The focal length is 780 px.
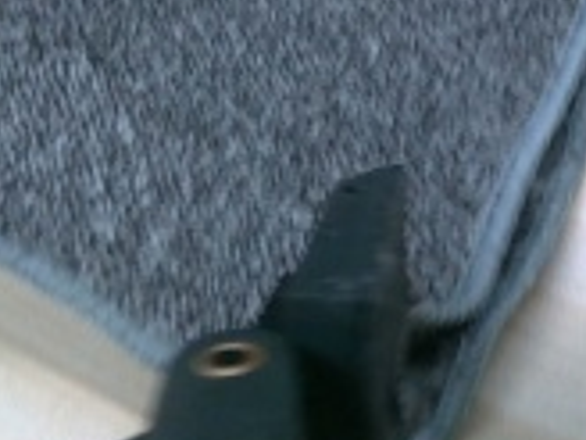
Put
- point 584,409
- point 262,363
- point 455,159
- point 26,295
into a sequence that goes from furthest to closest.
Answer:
point 26,295 > point 455,159 > point 584,409 > point 262,363

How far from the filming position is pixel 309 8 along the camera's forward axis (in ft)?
0.59

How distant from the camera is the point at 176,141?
0.17 meters

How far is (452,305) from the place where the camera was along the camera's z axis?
139 millimetres

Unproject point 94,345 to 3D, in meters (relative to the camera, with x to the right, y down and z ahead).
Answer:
(-0.037, 0.024, 0.163)

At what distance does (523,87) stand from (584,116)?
0.01 meters

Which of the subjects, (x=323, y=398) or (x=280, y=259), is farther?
(x=280, y=259)

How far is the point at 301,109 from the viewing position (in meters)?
0.17

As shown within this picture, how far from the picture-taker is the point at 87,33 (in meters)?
0.19

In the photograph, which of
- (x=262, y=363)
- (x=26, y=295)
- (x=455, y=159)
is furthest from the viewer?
(x=26, y=295)

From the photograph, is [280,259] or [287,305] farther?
[280,259]

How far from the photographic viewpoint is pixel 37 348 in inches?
6.55

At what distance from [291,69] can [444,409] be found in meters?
0.08

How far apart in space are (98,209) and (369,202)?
8.7 centimetres

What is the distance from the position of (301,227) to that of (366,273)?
7.7 cm

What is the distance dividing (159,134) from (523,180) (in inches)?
3.04

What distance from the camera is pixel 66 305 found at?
16.0cm

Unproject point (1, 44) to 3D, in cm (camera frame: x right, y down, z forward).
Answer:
(-6.4, -4.0, 19.3)

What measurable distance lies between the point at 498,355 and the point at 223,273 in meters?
0.05

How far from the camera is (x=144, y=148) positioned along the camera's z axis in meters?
0.17

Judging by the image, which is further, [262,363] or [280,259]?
[280,259]

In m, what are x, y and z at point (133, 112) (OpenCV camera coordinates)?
(-0.033, -0.023, 0.177)

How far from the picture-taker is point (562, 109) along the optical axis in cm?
15.3
